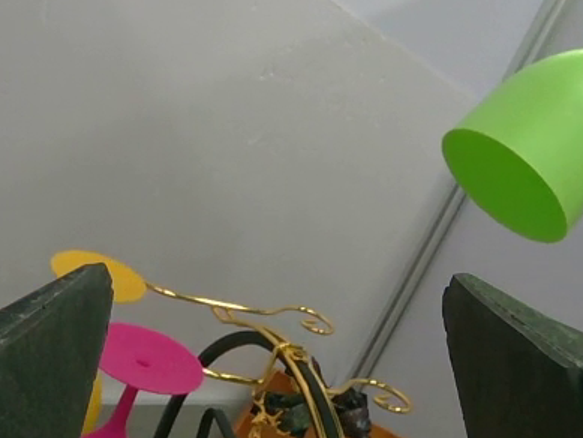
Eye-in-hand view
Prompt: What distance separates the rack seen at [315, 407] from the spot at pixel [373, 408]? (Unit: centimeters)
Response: ~73.6 centimeters

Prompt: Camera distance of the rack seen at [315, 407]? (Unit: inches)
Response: Close to 14.3 inches.

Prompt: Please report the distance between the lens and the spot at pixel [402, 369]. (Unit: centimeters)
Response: I'd estimate 102.1 centimeters.

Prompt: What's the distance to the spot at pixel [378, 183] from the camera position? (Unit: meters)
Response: Approximately 0.903 meters.

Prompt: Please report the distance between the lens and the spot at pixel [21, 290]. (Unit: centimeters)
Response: Roughly 64.4 centimeters.

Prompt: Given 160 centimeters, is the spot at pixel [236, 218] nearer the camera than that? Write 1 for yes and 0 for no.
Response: 1

